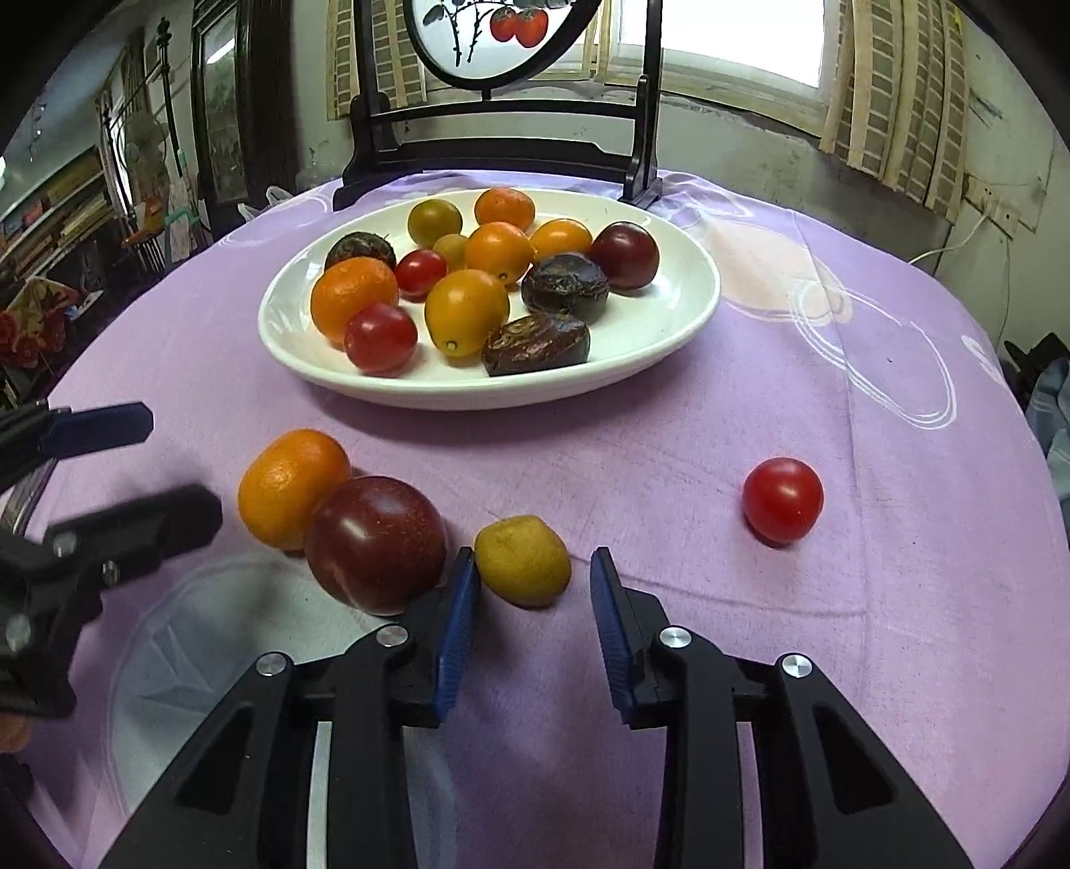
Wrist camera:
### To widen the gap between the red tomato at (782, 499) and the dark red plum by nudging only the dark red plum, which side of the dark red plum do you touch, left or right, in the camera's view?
right

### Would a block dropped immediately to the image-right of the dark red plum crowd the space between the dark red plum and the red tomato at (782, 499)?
yes

